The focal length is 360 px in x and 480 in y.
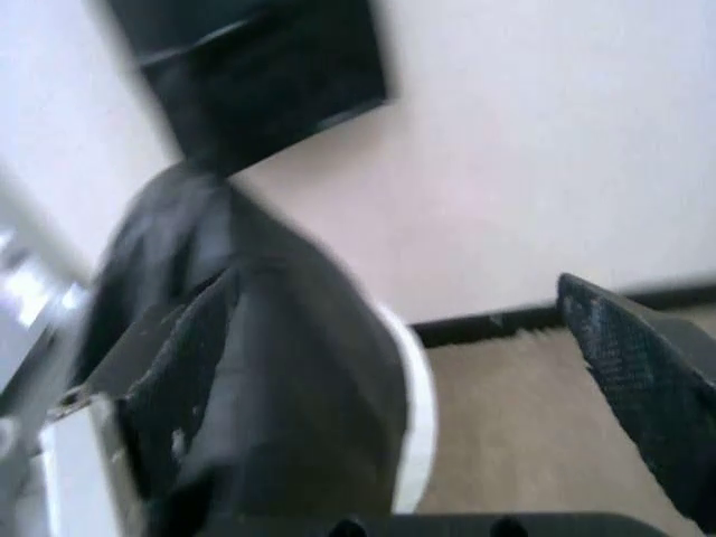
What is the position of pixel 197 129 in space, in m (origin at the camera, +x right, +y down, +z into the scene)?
(-0.198, -0.135, 0.461)

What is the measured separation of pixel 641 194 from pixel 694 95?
4.21 inches

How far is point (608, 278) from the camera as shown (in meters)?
0.58

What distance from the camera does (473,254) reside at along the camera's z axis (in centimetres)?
59.5

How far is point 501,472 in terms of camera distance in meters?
0.56

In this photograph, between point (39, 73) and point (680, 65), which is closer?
point (680, 65)

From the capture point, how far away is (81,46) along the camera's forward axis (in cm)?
48.7

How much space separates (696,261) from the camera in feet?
1.79

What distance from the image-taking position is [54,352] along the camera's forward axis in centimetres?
118.0

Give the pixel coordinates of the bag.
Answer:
(281, 370)

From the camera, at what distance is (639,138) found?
0.46 metres

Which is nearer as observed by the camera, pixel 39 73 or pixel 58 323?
pixel 39 73

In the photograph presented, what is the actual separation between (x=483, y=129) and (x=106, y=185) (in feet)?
2.00

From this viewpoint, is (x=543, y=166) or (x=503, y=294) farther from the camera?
(x=503, y=294)

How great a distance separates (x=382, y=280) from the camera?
65.8 cm

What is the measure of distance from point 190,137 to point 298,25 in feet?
0.59

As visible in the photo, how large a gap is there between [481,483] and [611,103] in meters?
0.43

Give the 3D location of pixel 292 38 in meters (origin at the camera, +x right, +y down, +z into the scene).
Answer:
(-0.067, -0.195, 0.405)
